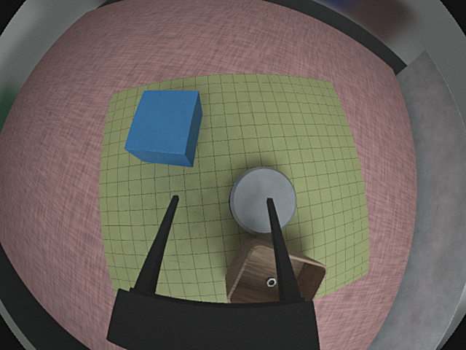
what sideways move puts the gripper in line with the can? Tell me briefly.
Answer:
From here, 1.5 inches to the right.
gap between jaw tips and the bin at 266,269? Tell me briefly.
Answer:
Distance is 5.0 inches.
With a tolerance of 2 inches, is the gripper pointed at the spot at 222,192? Write 1 for yes and 0 for no.
Answer:
1
What's the left-right separation from the fingertips to the box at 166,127? Tell me briefly.
Answer:
Looks like 2.6 inches to the left.
my fingertips and the nut, less than 8 inches apart? Write 1 for yes and 0 for no.
Answer:
1
How much lateral travel brings the tool tip in line with the spot at 365,218? Tell me briefly.
Answer:
Should be 10.0 inches to the right.
How far is the spot at 194,149 from my fingertips? Tell me briefly.
Answer:
My estimate: 3.4 inches.
Along the tool's pointing axis, how far past the tip is the box? Tell me briefly.
Answer:
Looks like 2.0 inches.
